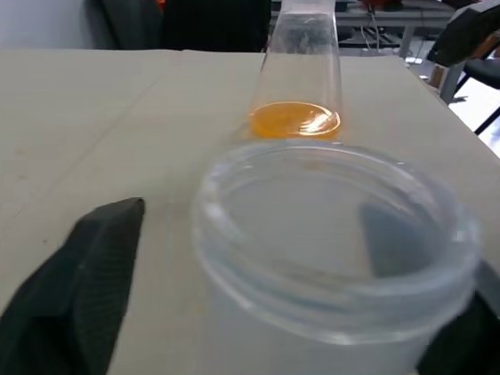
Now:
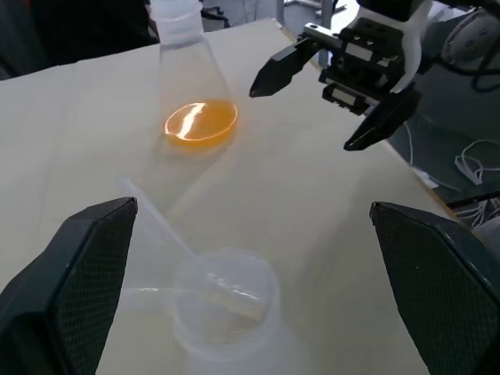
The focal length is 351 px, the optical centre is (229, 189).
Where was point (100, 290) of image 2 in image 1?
on the gripper
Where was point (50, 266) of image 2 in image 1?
on the gripper
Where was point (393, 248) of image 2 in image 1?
on the gripper
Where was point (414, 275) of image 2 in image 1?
on the gripper
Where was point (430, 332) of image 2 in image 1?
on the gripper
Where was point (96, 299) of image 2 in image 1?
on the gripper
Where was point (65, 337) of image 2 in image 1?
on the gripper
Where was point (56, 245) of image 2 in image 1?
on the gripper
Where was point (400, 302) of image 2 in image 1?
on the gripper
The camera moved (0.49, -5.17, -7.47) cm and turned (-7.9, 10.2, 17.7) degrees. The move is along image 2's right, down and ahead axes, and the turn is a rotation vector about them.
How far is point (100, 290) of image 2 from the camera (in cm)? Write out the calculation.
Same point in image 1: it moves with the camera, so can't triangulate
Estimated depth ~ 7.2 cm
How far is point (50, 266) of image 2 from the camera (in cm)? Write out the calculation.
Same point in image 1: it moves with the camera, so can't triangulate
Estimated depth ~ 6.2 cm
